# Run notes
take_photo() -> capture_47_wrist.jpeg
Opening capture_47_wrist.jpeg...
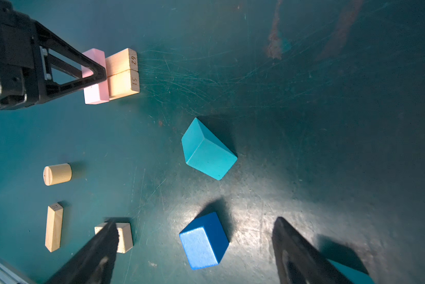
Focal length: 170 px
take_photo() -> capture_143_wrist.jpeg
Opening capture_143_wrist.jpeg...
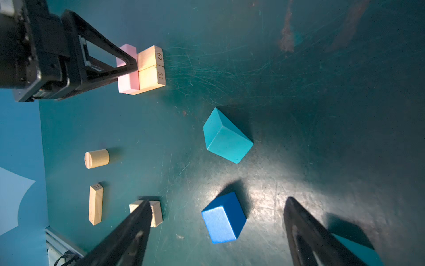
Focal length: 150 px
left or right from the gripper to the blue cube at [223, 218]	right
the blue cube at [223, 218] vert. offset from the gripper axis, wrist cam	down by 5.1 centimetres
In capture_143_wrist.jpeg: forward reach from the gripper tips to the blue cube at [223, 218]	2.5 centimetres
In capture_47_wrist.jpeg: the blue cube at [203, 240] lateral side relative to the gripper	right
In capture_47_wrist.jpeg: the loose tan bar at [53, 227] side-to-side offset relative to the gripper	left by 24.2 centimetres
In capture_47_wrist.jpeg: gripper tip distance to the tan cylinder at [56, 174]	29.0 centimetres
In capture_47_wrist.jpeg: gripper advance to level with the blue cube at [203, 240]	3.1 centimetres
